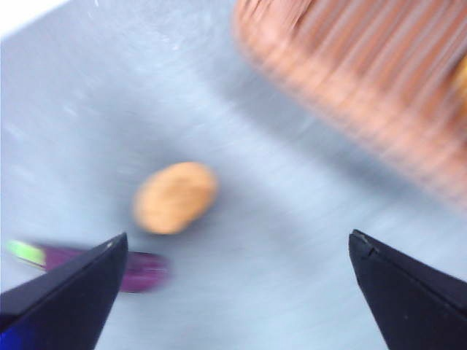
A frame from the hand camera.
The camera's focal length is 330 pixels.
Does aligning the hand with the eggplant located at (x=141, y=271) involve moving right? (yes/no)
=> No.
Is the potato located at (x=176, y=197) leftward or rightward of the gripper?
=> Left.
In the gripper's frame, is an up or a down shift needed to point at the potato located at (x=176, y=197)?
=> Down.
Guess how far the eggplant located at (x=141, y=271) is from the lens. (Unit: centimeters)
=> 33.4cm.
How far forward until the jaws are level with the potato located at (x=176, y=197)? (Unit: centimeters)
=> 20.4cm.
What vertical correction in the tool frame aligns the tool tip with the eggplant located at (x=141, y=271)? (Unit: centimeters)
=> 13.6cm down.
